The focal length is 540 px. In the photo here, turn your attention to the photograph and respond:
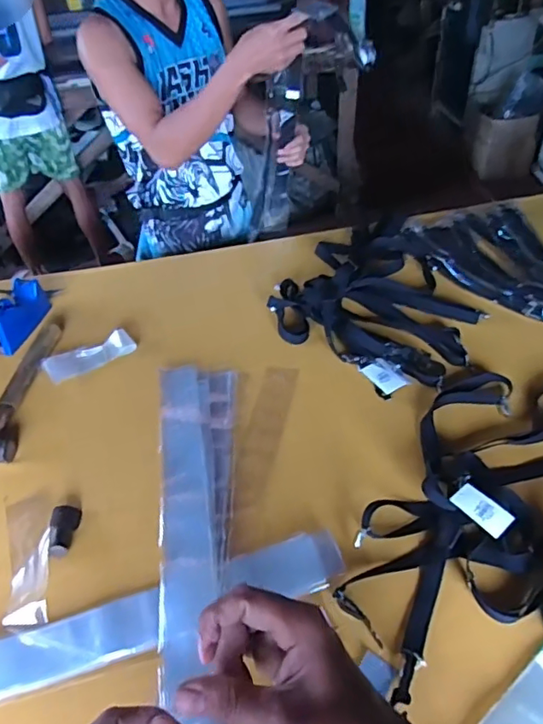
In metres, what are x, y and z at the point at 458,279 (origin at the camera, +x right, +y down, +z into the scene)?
(0.383, -0.169, 1.119)

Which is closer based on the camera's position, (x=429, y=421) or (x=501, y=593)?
(x=501, y=593)

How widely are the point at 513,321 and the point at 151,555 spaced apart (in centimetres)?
76.4

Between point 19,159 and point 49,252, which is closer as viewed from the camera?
point 19,159

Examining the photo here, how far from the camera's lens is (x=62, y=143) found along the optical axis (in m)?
2.029

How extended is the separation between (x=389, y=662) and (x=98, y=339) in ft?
2.413

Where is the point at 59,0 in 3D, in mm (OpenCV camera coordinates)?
(-909, -1549, 2333)

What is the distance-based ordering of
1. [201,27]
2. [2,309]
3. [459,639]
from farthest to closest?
1. [201,27]
2. [2,309]
3. [459,639]

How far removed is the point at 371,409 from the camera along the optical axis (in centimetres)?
89.9

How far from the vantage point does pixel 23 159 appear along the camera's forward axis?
200.2 centimetres

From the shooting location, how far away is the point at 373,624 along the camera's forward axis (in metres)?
0.680

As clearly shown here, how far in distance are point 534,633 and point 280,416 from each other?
46.0 centimetres

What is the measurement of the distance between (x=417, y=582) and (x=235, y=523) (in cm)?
25.7

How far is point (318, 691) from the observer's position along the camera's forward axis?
0.992 feet

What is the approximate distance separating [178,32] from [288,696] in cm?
118.5

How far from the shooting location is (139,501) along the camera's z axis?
82.1 cm

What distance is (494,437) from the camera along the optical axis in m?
0.856

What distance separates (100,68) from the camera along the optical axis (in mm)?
1041

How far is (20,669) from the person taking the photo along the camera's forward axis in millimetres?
655

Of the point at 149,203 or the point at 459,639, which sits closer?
the point at 459,639

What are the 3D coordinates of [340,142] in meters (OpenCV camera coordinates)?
(0.307, -0.983, 2.435)

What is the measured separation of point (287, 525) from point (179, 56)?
0.952 m

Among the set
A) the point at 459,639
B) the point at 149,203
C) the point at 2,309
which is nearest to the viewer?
the point at 459,639
